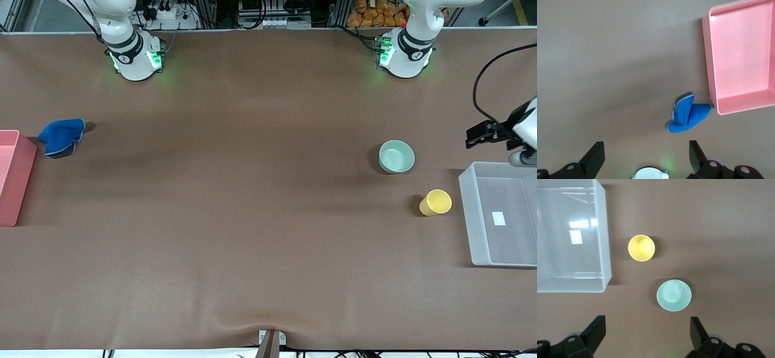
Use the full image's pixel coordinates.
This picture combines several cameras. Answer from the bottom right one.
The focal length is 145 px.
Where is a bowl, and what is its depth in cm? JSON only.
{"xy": [673, 295], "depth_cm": 54.4}
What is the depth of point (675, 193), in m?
0.45
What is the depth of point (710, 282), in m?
0.53
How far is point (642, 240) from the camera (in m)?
0.49
